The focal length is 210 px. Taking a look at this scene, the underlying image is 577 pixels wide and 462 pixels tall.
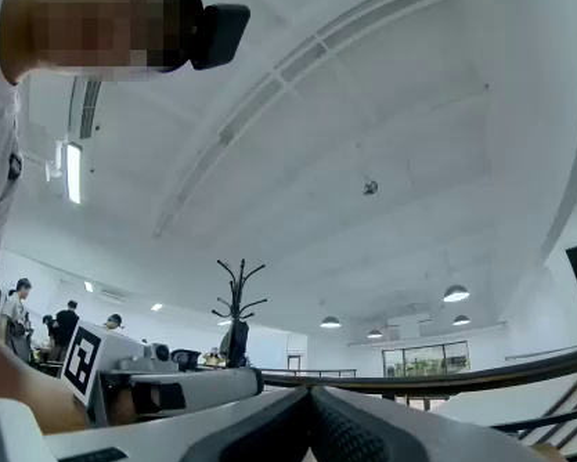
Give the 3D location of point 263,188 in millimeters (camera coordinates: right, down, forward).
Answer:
(-453, -772, 3886)

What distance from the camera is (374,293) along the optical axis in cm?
650.3

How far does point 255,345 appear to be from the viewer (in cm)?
722.2

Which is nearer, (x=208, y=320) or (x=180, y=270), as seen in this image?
(x=180, y=270)

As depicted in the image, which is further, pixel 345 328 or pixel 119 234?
pixel 345 328

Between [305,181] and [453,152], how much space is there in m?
2.501

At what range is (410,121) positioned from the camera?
260.6 centimetres

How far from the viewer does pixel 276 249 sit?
5.287 metres

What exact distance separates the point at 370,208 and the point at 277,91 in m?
2.611

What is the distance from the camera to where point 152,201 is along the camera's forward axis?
13.697 ft

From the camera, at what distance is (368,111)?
8.624 ft

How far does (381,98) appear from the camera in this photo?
2.460 m

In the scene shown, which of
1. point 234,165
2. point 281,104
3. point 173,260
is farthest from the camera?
point 173,260

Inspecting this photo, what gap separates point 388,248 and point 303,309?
3.829 metres

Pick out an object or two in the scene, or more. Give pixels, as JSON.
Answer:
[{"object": "railing", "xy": [529, 371]}]

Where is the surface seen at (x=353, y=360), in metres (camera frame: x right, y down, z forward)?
(2.487, 4.892, 6.727)

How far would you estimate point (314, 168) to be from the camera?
3.468 metres

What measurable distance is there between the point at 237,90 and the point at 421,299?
7613 millimetres
